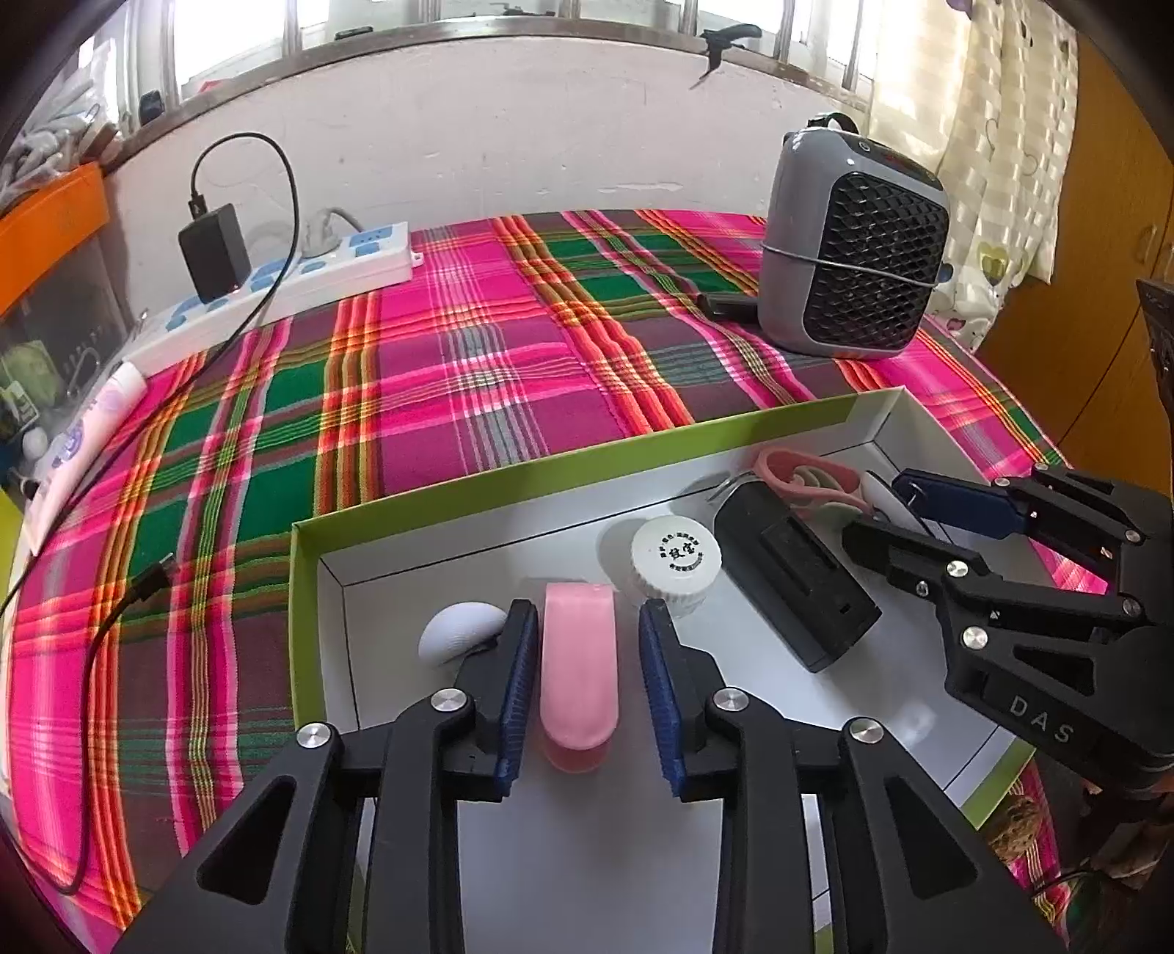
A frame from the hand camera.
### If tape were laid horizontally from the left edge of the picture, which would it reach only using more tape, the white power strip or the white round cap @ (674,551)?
The white round cap

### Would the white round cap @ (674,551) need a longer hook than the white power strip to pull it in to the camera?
No

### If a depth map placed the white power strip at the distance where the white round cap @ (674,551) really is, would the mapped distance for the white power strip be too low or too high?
Too low

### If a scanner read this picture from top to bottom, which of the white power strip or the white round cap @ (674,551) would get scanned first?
The white power strip

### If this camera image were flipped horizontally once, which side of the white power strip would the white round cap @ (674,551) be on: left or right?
Left

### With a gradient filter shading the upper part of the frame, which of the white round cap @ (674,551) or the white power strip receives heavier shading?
The white power strip

